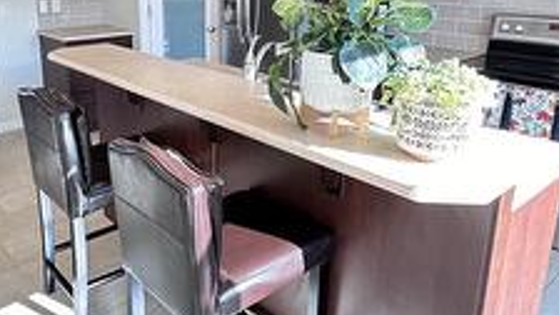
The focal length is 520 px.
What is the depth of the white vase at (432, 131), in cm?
133.4
